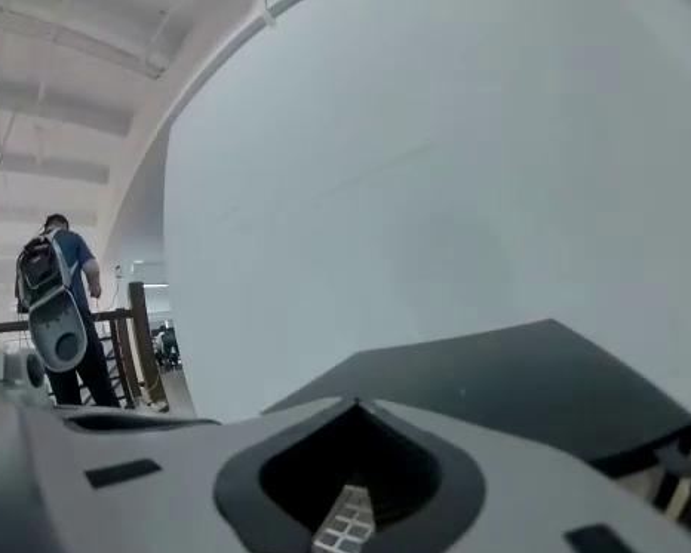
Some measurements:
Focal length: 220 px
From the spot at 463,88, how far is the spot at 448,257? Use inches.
16.0
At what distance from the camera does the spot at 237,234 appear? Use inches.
28.9
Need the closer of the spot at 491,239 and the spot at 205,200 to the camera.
spot at 491,239
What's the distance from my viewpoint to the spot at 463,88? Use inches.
15.4
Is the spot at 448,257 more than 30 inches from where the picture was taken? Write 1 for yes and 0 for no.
0
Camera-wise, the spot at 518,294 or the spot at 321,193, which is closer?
spot at 518,294
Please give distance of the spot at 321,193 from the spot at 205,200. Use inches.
24.5
